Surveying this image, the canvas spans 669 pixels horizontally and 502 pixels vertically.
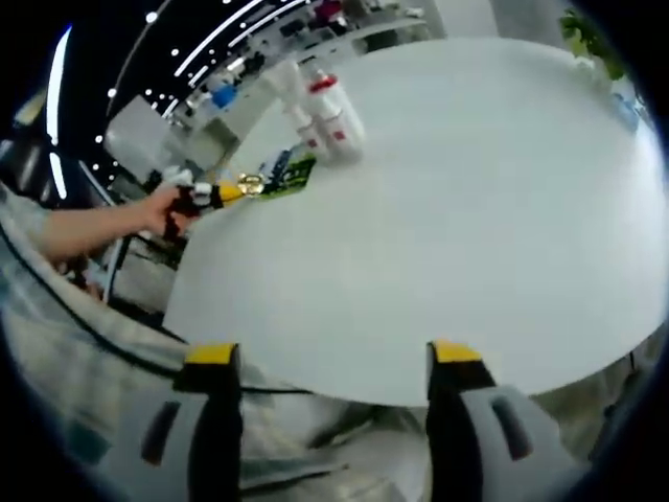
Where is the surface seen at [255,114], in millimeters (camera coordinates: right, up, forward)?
(-985, 1678, 2253)

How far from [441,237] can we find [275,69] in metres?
0.311

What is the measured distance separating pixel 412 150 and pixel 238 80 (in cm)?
539.2

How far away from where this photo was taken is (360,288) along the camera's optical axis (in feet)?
0.708

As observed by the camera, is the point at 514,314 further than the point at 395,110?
No

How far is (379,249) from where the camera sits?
22.6 centimetres

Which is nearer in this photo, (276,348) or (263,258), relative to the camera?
(276,348)

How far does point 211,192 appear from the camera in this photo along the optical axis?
356 mm

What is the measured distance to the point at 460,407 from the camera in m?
0.049

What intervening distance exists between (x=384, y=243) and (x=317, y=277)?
84 millimetres

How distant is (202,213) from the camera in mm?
379

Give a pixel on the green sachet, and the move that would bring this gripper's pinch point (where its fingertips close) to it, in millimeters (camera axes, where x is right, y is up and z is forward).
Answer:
[291,176], offset (-88, 184, 247)

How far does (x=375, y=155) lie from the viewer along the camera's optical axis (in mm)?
302

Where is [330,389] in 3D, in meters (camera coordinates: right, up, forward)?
(-0.003, -0.134, 0.176)

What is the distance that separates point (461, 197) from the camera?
20.7 centimetres

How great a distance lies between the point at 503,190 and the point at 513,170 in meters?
0.041

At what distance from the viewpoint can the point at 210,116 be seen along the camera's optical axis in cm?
230.8

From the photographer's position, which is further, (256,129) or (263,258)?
(256,129)

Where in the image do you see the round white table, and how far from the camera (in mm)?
(471, 210), 194 mm

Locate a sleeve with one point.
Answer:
(64,345)
